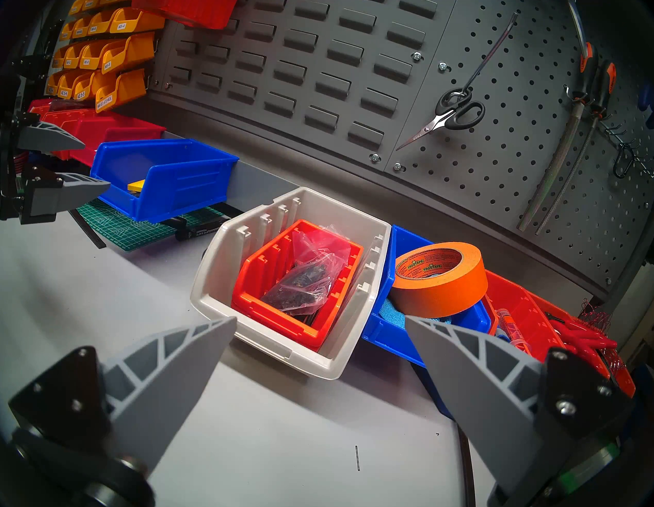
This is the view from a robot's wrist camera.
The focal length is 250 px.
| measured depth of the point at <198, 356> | 0.079 m |
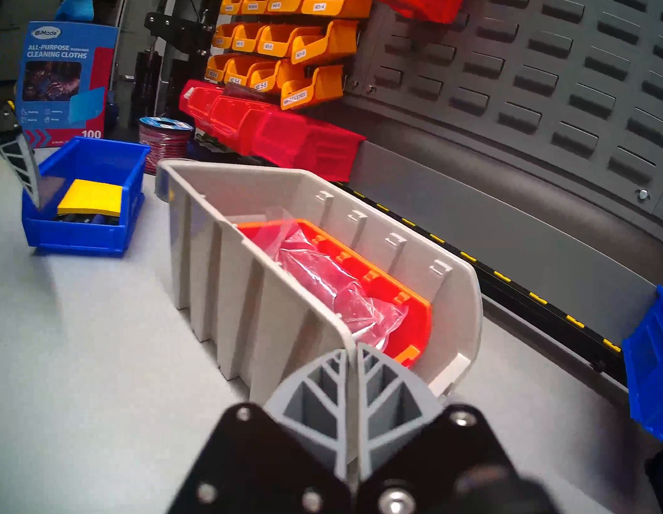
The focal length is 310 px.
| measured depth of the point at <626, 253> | 0.302 m |
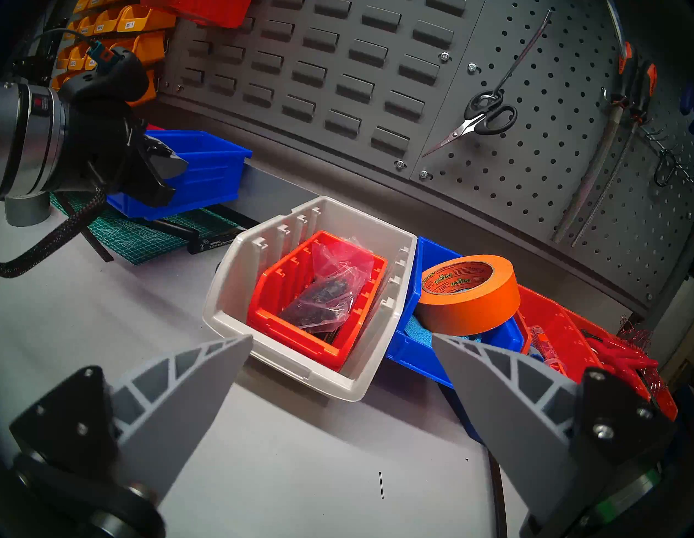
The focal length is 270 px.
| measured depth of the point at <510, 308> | 0.242 m |
